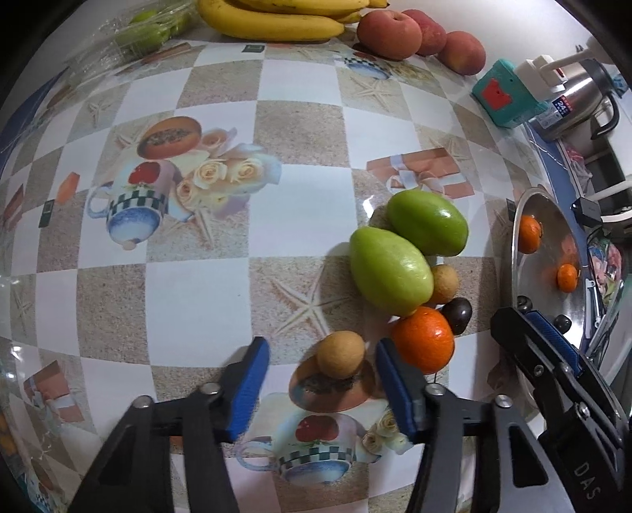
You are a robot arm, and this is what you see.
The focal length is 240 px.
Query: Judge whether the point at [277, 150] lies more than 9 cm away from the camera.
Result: Yes.
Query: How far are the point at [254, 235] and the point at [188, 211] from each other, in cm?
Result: ~4.6 cm
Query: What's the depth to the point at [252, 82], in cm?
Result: The camera is 14.4 cm from the point at [252, 82].
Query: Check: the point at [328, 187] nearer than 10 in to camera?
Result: Yes.
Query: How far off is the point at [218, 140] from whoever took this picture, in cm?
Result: Its depth is about 13.6 cm.
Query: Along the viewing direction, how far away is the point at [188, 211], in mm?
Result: Approximately 128 mm.
